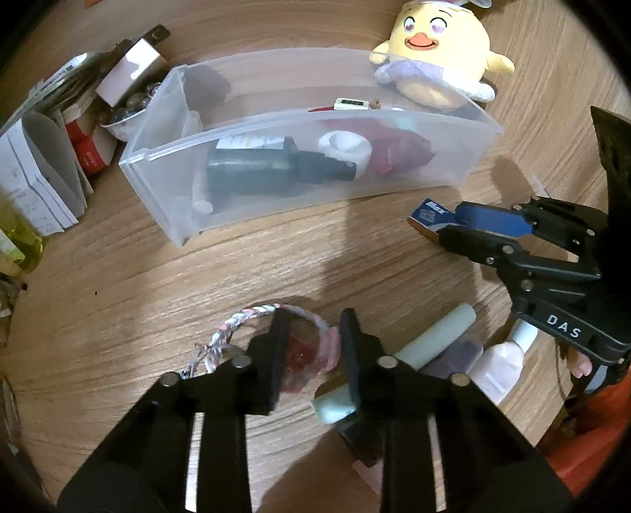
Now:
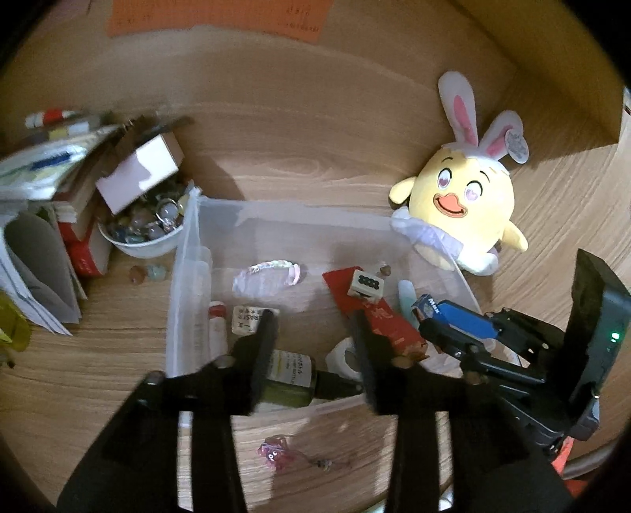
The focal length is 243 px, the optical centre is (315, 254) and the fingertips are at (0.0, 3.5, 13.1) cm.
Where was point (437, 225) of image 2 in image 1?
[413, 58]
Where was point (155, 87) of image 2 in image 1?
[135, 22]
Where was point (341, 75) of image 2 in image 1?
out of view
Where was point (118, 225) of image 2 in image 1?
[116, 113]
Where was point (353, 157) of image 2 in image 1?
[326, 29]
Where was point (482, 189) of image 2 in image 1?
[446, 22]
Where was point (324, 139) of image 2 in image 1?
[294, 18]
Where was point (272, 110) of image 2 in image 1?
[240, 7]
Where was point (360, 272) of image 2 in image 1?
[344, 98]
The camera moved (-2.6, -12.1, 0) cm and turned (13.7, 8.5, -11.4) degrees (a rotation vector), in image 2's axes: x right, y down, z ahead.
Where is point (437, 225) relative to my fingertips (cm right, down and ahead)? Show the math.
Same point in image 1: (413, 58)
Lens distortion: too large to triangulate
Depth ≈ 27.8 cm
Right of the camera ≈ 15.6 cm
Down from the camera ≈ -3.7 cm
From the fingertips = (right, down, depth) − fingertips = (15.6, -3.7, 27.8) − (0.0, 3.5, 13.1) = (15.6, -7.2, 14.7) cm
Is that point where the fingertips would close? no
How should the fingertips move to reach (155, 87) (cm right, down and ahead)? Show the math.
Same point in image 1: (135, 22)
Lens distortion: too large to triangulate
Depth ≈ 14.9 cm
Right of the camera ≈ -15.0 cm
Down from the camera ≈ -15.8 cm
From the fingertips = (right, down, depth) − fingertips = (-15.0, -15.8, 14.9) − (0.0, 3.5, 13.1) = (-15.0, -19.3, 1.8) cm
Is that point where the fingertips would close? no
